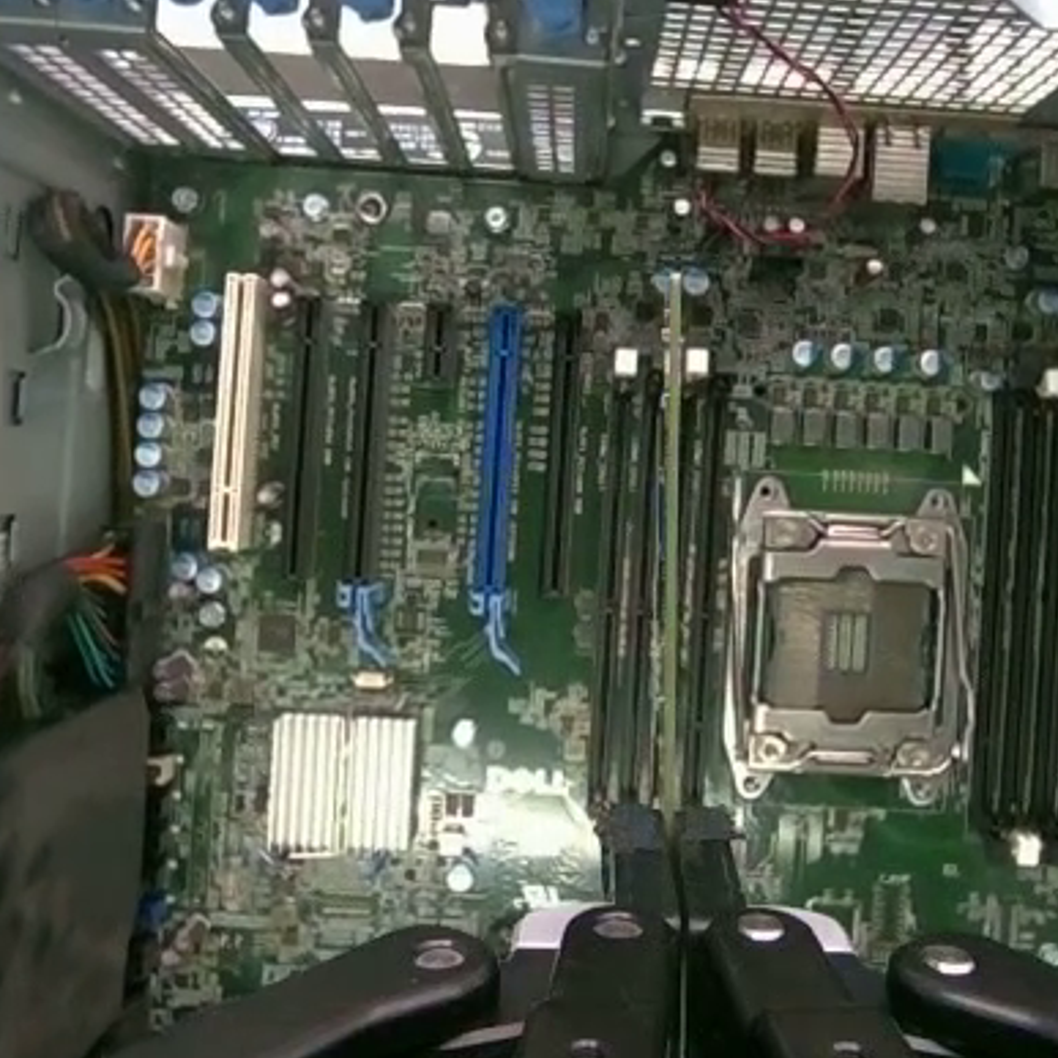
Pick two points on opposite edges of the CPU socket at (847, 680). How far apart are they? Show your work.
Physical size ≈ 8.2 cm
Endpoints: (846, 771), (850, 514)
Size in the image = √((850 − 846)² + (771 − 514)²) = 257 px
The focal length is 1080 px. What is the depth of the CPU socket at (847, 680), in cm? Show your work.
Distance = focal length × physical size / size in the image = 1080 × 8.2 / 257 = 34.5 cm
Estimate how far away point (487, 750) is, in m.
0.343
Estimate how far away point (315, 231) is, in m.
0.345
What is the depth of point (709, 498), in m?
0.343
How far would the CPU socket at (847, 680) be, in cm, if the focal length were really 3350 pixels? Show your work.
Distance = focal length × physical size / size in the image = 3350 × 8.2 / 257 = 106.9 cm
